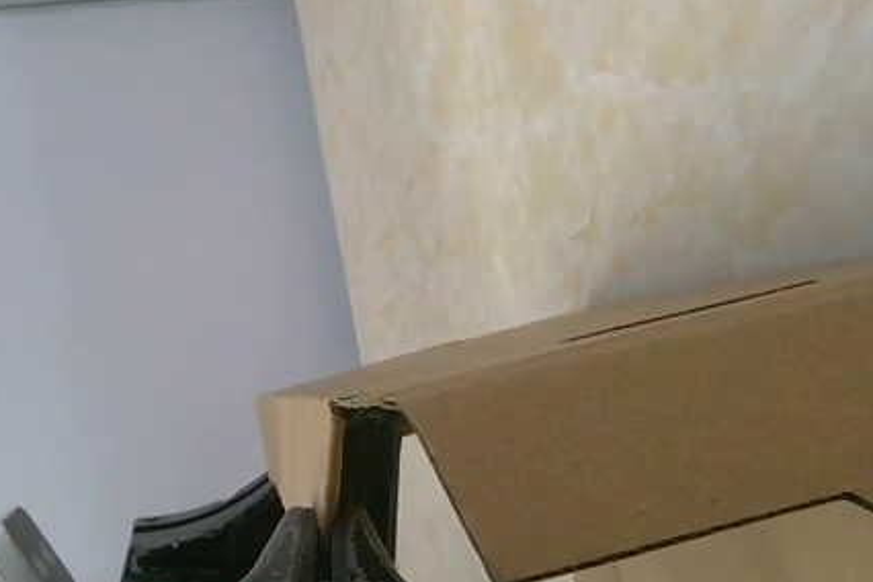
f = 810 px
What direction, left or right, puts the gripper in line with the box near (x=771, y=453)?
The box near (x=771, y=453)? right.

